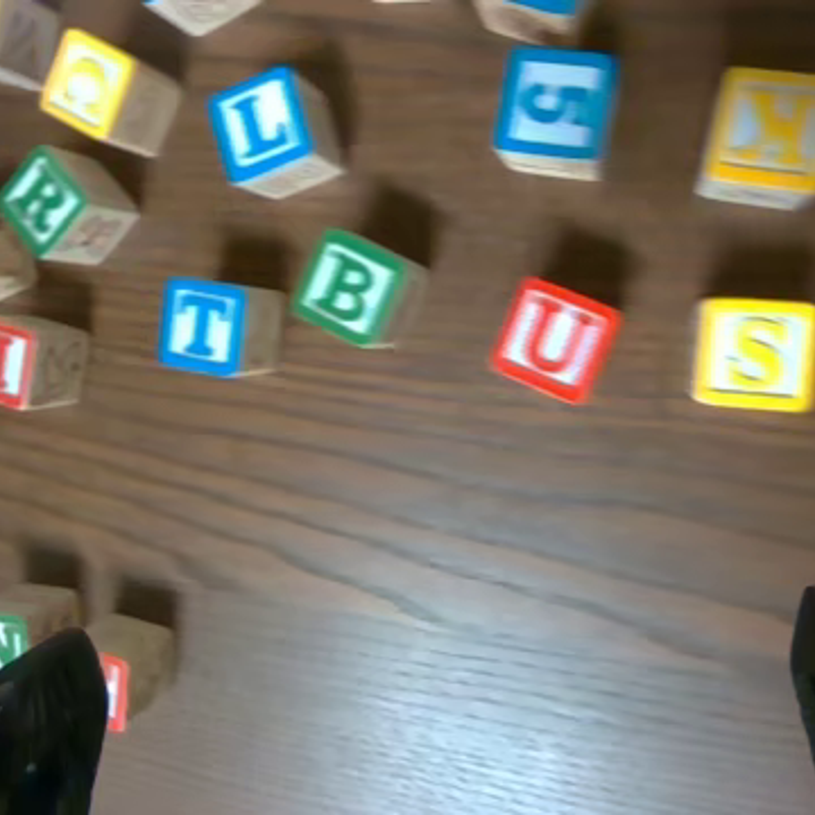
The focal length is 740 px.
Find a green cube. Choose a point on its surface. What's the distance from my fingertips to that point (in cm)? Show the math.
Where the fingertips would meet: at (421, 674), depth ≈ 9.5 cm
Green cube: at (363, 286), depth ≈ 23.1 cm
Forward = object depth - fingertip depth = 23.1 - 9.5 = 13.6 cm
Right of the fingertips ≈ -1.9 cm
Down from the fingertips ≈ -7.2 cm
Total distance = √(forward² + right² + down²) = √(13.6² + (-1.9)² + (-7.2)²) = 15.5 cm
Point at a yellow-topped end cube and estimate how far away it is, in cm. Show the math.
Pixel: (759, 336)
Opposite edges: (753, 409), (762, 303)
Size in the image = √((762 - 753)² + (409 - 303)²) = 106 px
Real size ≈ 2.9 cm
Distance = focal length · real size / size in the image = 740 · 2.9 / 106 = 20.2 cm
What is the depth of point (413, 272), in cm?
24.1
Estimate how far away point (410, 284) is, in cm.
24.1
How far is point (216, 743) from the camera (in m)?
0.298
